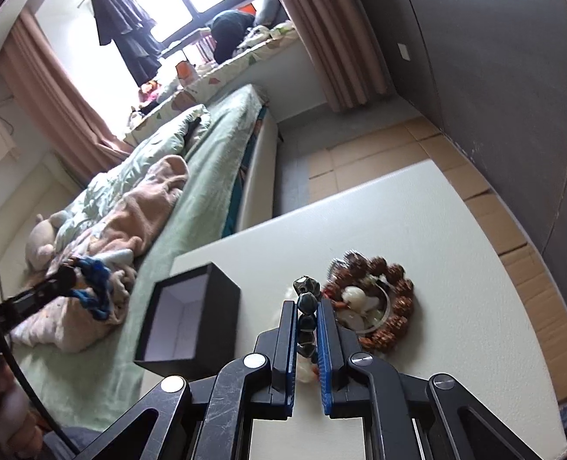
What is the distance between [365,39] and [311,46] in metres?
0.321

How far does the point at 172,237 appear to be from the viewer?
20.14 inches

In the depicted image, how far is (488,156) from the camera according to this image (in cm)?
65.0

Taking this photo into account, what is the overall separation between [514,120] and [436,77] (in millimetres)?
488

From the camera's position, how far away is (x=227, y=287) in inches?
11.50

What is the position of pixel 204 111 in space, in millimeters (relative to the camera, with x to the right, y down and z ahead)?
(-381, -562, 1140)

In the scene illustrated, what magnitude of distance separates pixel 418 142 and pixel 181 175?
3.170 feet

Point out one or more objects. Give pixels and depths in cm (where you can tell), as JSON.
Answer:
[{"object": "box", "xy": [191, 318], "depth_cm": 31.8}, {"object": "white table", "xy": [431, 225], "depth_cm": 23.9}, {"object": "grey bead bracelet", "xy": [307, 286]}, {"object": "brown bead bracelet", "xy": [387, 305]}]

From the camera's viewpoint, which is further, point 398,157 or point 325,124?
point 325,124

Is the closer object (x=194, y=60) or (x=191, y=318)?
(x=191, y=318)

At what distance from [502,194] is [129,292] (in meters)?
1.040

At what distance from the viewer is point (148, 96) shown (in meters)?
2.133

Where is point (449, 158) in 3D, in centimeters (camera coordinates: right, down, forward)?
(64.0, -28.9, 87.3)

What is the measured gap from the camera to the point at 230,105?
1.183 metres

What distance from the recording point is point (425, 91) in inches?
38.12

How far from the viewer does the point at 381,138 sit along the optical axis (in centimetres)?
118.7

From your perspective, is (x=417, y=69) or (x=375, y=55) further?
(x=375, y=55)

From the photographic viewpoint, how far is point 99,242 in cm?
52.8
